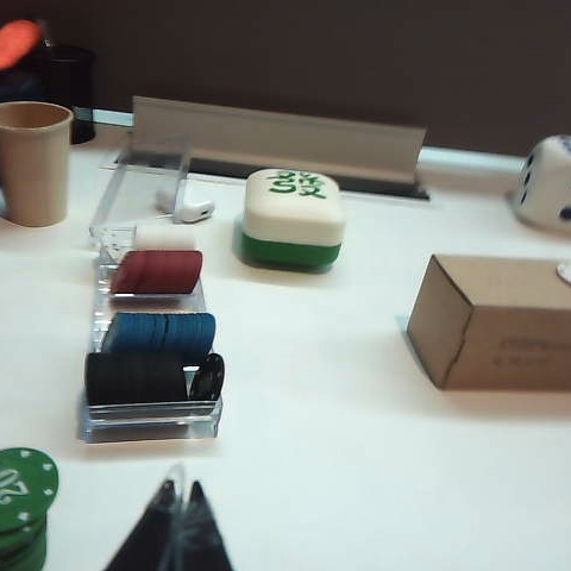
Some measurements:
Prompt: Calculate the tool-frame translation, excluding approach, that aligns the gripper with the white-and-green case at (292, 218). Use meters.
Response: The alignment correction needed for the white-and-green case at (292, 218) in the gripper's frame is 0.054 m to the right and 0.082 m down.

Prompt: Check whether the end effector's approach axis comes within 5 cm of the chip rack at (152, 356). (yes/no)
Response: no

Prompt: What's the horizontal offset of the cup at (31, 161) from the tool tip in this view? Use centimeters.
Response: To line the gripper up with the cup at (31, 161), it needs to move 16.0 cm to the left.

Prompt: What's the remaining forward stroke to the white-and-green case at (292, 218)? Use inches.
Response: Along where the gripper points, the separation between its tips and the white-and-green case at (292, 218) is 13.4 in.

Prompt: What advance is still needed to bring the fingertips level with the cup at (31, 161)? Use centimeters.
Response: Along where the gripper points, the separation between its tips and the cup at (31, 161) is 37.5 cm.

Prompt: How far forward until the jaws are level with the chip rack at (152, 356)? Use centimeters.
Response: For the fingertips to be even with the chip rack at (152, 356), the arm must advance 17.7 cm.

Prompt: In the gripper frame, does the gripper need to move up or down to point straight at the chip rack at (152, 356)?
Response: In the gripper's frame, pointing straight at the chip rack at (152, 356) requires the gripper to move down.

